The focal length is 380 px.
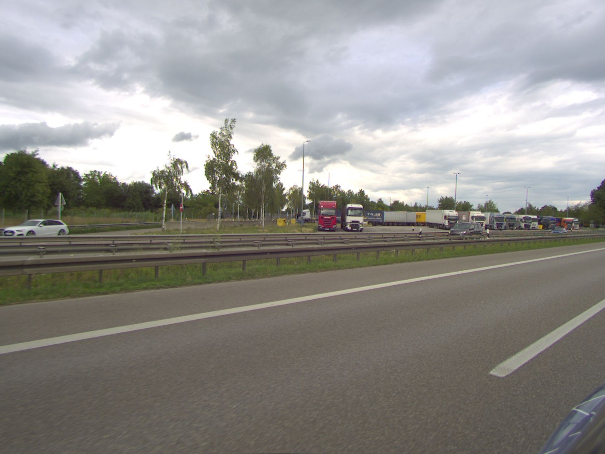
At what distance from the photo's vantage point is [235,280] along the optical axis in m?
9.59

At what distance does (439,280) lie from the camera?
1017 centimetres

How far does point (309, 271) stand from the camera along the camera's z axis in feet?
37.9

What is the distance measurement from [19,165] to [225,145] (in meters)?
21.7

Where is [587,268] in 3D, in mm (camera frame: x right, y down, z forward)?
(9941, 1386, 13699)

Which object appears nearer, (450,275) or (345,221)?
(450,275)

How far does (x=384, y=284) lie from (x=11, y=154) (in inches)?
1702

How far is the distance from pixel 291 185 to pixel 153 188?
44359mm

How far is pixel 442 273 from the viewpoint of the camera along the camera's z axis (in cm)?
1147

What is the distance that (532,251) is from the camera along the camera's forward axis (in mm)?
21646

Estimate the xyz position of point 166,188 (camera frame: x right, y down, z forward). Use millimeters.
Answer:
(-12651, -3471, 34203)

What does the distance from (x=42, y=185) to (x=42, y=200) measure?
173 centimetres

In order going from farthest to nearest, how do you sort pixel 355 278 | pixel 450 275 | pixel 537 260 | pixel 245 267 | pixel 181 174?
pixel 181 174, pixel 537 260, pixel 245 267, pixel 450 275, pixel 355 278

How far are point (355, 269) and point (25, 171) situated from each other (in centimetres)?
4093

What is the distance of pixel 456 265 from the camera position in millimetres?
13986

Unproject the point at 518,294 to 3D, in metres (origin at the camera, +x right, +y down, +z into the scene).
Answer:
(4.59, 1.38, 8.26)

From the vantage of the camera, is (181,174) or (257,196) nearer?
(181,174)

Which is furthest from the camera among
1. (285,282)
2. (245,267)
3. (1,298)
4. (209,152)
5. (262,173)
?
(262,173)

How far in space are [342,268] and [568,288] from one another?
590 centimetres

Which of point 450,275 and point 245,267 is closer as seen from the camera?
point 450,275

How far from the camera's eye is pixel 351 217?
52822mm

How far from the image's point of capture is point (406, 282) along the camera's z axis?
972 centimetres

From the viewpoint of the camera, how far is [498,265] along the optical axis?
1432 centimetres
